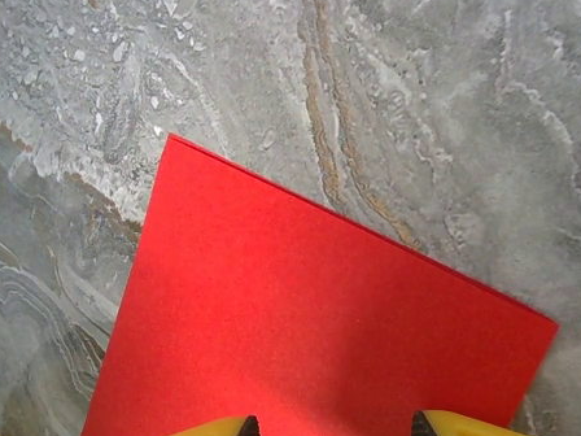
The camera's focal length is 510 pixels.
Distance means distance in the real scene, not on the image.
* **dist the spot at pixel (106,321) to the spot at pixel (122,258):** 1.9 centimeters
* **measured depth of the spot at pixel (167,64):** 12.5 centimeters
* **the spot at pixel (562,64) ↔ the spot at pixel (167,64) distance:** 8.7 centimeters
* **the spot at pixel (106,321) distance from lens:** 14.1 centimeters
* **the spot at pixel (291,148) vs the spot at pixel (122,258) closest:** The spot at pixel (291,148)
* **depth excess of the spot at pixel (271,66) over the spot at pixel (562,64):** 3.0 centimeters
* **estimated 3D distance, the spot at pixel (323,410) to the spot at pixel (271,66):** 7.3 centimeters
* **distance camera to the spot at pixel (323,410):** 10.3 centimeters
